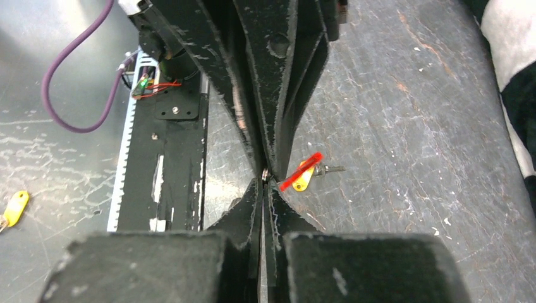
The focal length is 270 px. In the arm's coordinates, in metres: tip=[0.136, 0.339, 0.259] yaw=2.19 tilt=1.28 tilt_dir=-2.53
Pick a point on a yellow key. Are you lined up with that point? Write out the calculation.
Yellow key: at (19, 200)
Where the gripper would land if lowered vertically: (258, 232)
Offset right in the picture ≈ -0.334 m
Offset up in the picture ≈ 0.041 m
Picture right, in the arm's axes = (cos(yaw), sin(yaw)) = (cos(2.19), sin(2.19)) = (-0.580, 0.814)
Picture up, in the arm's axes = (-sin(yaw), cos(yaw)) = (-0.814, -0.580)
Move = offset right × picture right + offset up × picture up = -0.334 × (-0.580, 0.814) + 0.041 × (-0.814, -0.580) = (0.160, -0.296) m
Target = tip + move = (0.136, 0.339) + (0.160, -0.296) = (0.296, 0.043) m
Distance to move = √(0.160² + (-0.296)²) = 0.336 m
Lined up (within 0.02 m)? 0.336 ≥ 0.02, so no
